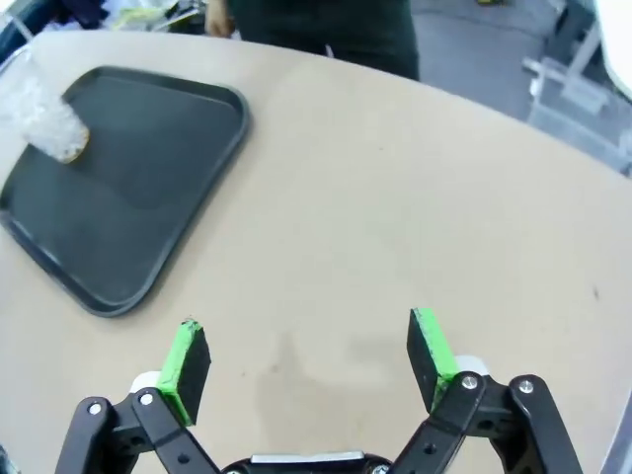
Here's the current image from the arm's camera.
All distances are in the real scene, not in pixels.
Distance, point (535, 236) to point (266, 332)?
around 237 millimeters

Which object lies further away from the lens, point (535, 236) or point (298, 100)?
point (298, 100)

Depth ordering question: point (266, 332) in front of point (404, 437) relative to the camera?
no

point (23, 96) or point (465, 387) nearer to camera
point (465, 387)

